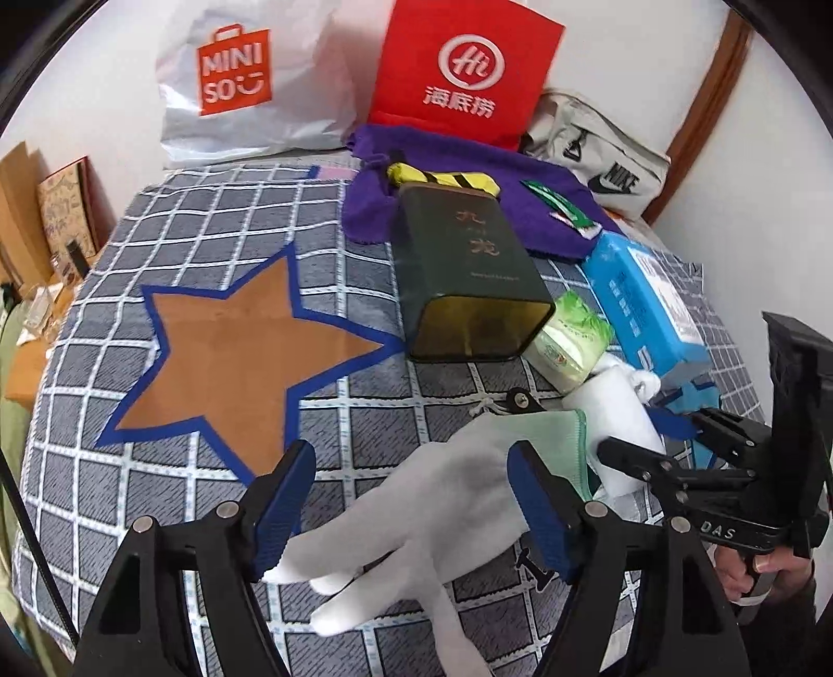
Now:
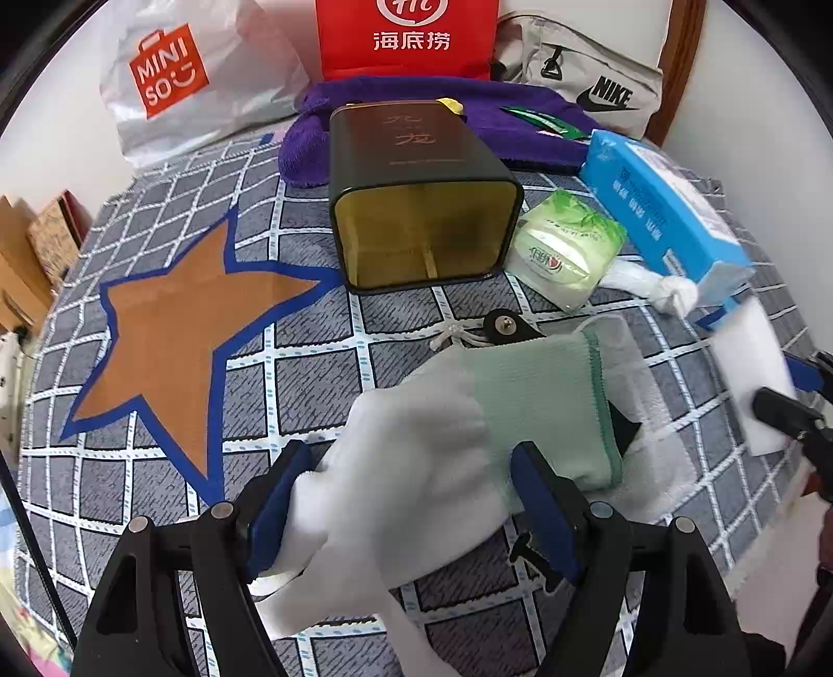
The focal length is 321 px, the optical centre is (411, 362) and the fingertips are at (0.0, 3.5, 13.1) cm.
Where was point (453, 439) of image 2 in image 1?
[484, 479]
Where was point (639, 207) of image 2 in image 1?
[627, 307]
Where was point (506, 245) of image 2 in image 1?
[528, 341]
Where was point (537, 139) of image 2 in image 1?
[555, 232]
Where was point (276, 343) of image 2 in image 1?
[349, 394]
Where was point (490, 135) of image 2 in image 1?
[522, 228]
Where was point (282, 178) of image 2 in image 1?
[340, 228]
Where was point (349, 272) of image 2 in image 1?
[409, 343]
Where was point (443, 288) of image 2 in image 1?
[476, 365]
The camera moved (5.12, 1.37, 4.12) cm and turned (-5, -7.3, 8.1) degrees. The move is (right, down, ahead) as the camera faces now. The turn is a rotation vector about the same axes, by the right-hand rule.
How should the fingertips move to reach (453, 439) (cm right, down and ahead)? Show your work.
In image 1: (484, 479)
Lens distortion: too large to triangulate
Estimated depth ~ 10.7 cm
Right of the camera = (x - centre x) * depth / focal length = (453 - 411) * 10.7 / 321 = 1.4 cm
Down from the camera = (y - centre y) * depth / focal length = (439 - 362) * 10.7 / 321 = 2.6 cm
From the fingertips = (right, down, depth) - fingertips = (1.4, 2.6, 10.7) - (0.0, 3.5, 13.1) = (1.4, -0.9, -2.4) cm
Between the fingers? maybe
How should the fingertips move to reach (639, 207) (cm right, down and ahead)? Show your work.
In image 1: (627, 307)
Lens distortion: too large to triangulate
Estimated depth ~ 17.2 cm
Right of the camera ~ 16.9 cm
Down from the camera ~ -11.5 cm
From the fingertips = (right, down, depth) - fingertips = (16.9, -11.5, 17.2) - (0.0, 3.5, 13.1) = (16.9, -15.0, 4.1) cm
Between the fingers? no
